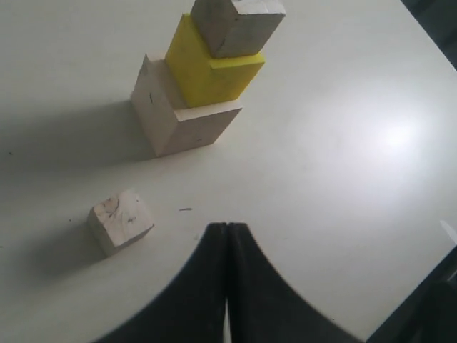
In this picture, the yellow cube at pixel (x=208, y=80) is positioned, with respect to the smallest bare wood cube at pixel (x=119, y=221), to the right.
Since the small cube at pixel (x=235, y=28) won't move, the smallest bare wood cube at pixel (x=119, y=221) must go to the right in the image to meet it.
The way the smallest bare wood cube at pixel (x=119, y=221) must go, vertically in the frame, to land at the yellow cube at pixel (x=208, y=80) is up.
the on-screen vertical direction for getting the smallest bare wood cube at pixel (x=119, y=221) to the small cube at pixel (x=235, y=28) is up
